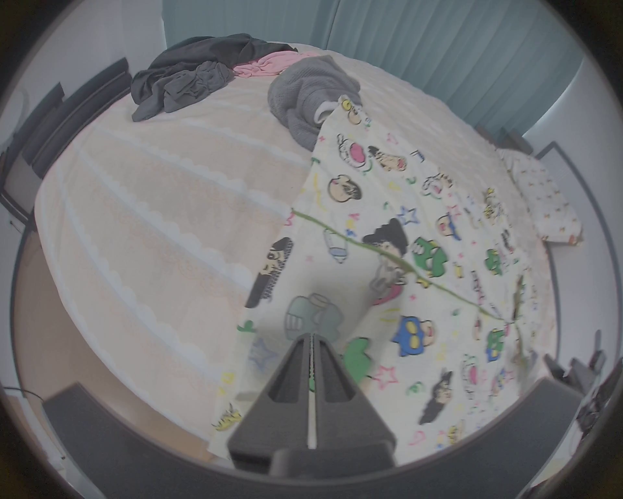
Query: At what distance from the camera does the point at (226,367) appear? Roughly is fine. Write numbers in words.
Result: Ten centimetres
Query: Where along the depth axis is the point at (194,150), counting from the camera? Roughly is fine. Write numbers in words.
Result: Eighteen centimetres
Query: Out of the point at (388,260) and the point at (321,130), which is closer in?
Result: The point at (388,260)
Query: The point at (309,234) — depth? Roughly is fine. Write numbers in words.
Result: Sixteen centimetres
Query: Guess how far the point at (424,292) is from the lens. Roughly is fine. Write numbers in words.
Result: Fifteen centimetres
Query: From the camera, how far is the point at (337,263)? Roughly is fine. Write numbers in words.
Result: Fifteen centimetres
